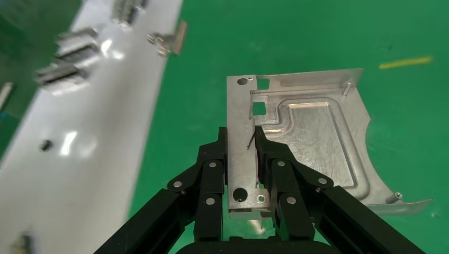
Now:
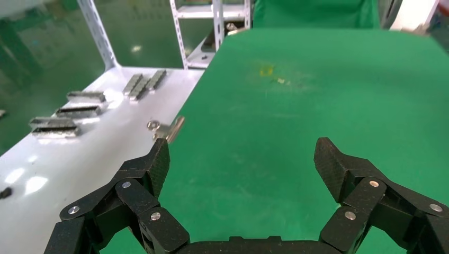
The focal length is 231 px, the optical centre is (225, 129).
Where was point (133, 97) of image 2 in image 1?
[125, 23]
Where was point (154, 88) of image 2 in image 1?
[143, 6]
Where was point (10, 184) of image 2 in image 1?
[45, 137]
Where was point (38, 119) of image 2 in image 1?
[41, 73]
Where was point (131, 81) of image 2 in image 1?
[115, 6]
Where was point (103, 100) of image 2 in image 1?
[95, 35]
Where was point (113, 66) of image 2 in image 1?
out of view
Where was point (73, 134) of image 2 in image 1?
[80, 77]
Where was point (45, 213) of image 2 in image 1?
[87, 154]
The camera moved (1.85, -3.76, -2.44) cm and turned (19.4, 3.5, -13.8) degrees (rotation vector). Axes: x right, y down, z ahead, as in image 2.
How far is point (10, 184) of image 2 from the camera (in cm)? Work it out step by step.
Same point in image 1: (45, 137)
Lens distortion: small
Corrected for the turn = (45, 137) rotated by (-19.4, -3.5, 13.8) degrees = (7, 170)
Parallax in y = 170 - 184 = -14 px
Pixels from centre = 170 - 129 = 41 px
Depth = (focal length * move down - pixels from centre * move ahead) / parallax = (231 * (-3.76) - 41 * (-2.44)) / (-14) = (-868.56 - (-100.04)) / (-14) = -768.52 / (-14) = 54.9 cm
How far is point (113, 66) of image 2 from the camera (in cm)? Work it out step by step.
Same point in image 1: out of view, so can't triangulate
Estimated depth: about 96.8 cm
